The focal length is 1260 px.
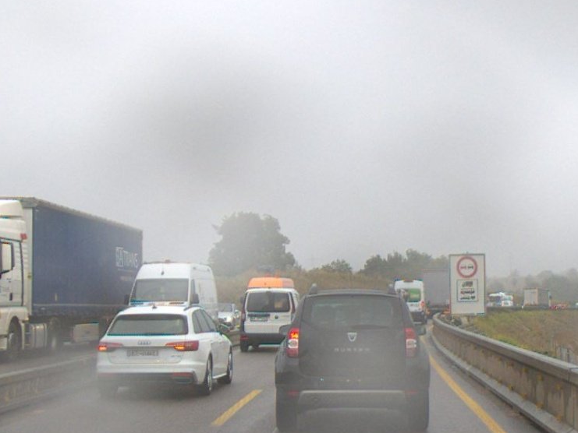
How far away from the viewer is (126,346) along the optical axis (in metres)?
19.4

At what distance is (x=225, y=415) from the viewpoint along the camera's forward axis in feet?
54.8

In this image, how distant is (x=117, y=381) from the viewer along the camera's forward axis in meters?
19.4

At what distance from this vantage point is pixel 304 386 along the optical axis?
13958mm

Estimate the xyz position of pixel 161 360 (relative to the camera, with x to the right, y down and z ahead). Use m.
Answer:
(-1.95, 2.11, 19.41)

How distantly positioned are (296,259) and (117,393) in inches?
251

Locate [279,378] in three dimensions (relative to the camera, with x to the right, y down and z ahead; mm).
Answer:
(-103, 1721, 13998)

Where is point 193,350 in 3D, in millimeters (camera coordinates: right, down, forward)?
(-1479, 1979, 19470)

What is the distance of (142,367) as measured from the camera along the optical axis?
1940 cm

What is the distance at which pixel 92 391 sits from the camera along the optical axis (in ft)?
63.5

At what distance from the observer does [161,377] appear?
63.4 feet

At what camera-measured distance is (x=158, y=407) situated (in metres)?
19.3

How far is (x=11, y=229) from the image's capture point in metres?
32.3

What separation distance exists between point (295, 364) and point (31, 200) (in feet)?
71.4

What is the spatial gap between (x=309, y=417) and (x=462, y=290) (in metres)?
29.3
